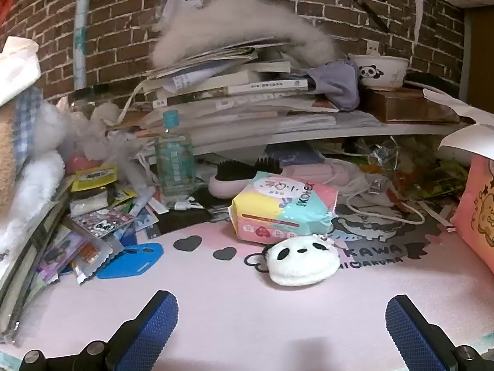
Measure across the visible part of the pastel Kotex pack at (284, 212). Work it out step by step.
True span ≈ 8.9 cm
Endpoints: (231, 203), (332, 220)
Span in the image = sqrt((332 - 231)^2 + (220 - 203)^2) = 102 px
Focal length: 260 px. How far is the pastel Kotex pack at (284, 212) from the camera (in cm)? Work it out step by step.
Distance = focal length * true span / span in the image = 260 * 8.9 / 102 = 22.7 cm
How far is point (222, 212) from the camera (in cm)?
29.9
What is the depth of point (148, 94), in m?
0.376
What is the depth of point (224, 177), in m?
0.314
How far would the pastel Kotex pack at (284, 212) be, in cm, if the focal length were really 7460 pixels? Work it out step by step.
Distance = focal length * true span / span in the image = 7460 * 8.9 / 102 = 650.9 cm
